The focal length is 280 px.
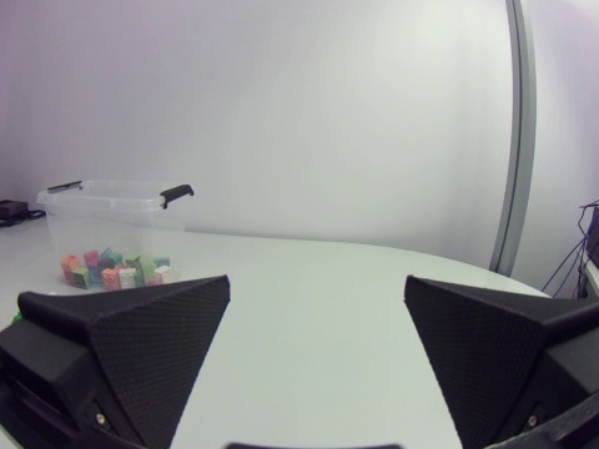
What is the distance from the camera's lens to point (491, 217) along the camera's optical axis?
810mm

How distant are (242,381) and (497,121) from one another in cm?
98.5

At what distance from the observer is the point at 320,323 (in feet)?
1.36

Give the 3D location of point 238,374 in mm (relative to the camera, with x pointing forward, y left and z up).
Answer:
(297, 74, -177)

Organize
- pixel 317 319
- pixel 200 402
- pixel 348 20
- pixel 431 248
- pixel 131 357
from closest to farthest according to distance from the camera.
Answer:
pixel 131 357 → pixel 200 402 → pixel 317 319 → pixel 348 20 → pixel 431 248

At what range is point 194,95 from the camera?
711 millimetres

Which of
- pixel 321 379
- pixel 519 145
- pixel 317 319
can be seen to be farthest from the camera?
pixel 519 145

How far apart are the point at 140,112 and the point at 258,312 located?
2.285 ft

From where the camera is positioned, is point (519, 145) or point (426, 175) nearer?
point (519, 145)

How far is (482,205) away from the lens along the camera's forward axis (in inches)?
31.48

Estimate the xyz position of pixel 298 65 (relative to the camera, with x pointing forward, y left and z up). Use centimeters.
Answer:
(69.0, 0.8, 43.4)

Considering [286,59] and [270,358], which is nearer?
[270,358]

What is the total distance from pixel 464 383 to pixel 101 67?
1095 mm

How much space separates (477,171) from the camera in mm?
771

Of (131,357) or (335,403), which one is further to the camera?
(335,403)

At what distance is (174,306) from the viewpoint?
0.240ft

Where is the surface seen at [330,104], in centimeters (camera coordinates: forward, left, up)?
(72.2, -8.0, 32.8)

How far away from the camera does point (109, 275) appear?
0.40 m

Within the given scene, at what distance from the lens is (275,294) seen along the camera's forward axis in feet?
1.63

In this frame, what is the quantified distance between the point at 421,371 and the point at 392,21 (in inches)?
34.02

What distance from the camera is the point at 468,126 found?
73.4 cm

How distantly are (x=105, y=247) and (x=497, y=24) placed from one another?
4.128 ft

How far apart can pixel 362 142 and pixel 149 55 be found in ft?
2.33
